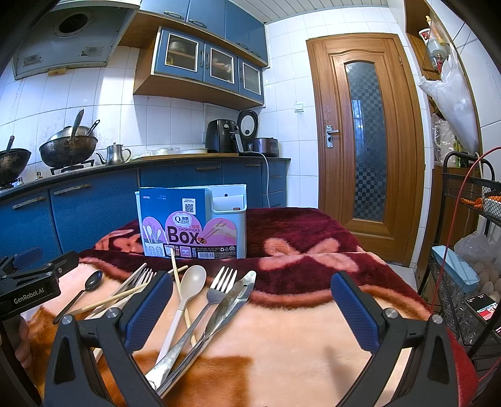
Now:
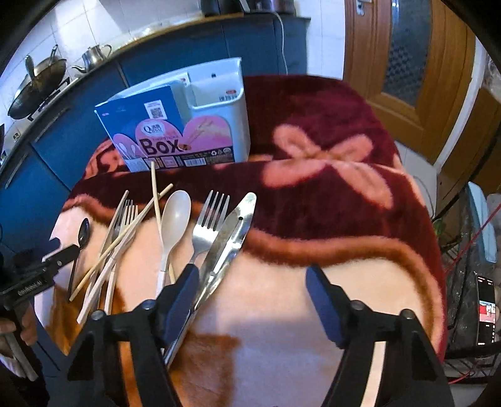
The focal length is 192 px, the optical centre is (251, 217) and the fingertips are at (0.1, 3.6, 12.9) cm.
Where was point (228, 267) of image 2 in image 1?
[237, 312]
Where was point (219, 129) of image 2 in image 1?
[229, 230]
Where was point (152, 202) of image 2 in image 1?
[172, 271]
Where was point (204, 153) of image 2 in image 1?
[215, 248]
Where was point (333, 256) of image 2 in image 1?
[319, 300]
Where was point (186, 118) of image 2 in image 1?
[208, 217]
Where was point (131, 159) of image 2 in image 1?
[152, 243]
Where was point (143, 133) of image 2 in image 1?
[173, 222]
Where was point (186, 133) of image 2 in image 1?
[206, 229]
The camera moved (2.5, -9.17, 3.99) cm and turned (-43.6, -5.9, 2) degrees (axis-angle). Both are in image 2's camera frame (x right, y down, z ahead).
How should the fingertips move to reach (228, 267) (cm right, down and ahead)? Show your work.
In image 1: (237, 312)
Lens distortion: too large to triangulate
Depth ~ 15.0 cm
Right of the camera = (x - centre x) * depth / focal length = (228 - 251) * 15.0 / 192 = -1.8 cm
Down from the camera = (y - centre y) * depth / focal length = (267 - 217) * 15.0 / 192 = 3.9 cm
Offset = (right, down, depth) - fingertips = (-1.8, 3.9, 15.0) - (0.1, 3.6, 12.9) = (-1.9, 0.3, 2.1) cm
Would the fingertips close on that exact spot? no
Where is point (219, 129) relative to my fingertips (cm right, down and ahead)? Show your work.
In image 1: (229, 230)
Lens distortion: too large to triangulate
Depth ~ 18.1 cm
Right of the camera ~ -3.3 cm
Down from the camera ~ -9.0 cm
Offset = (right, down, depth) - fingertips = (-3.3, -9.0, 18.1) - (0.1, 3.6, 12.9) = (-3.4, -12.6, 5.2) cm
Would the fingertips close on that exact spot? no
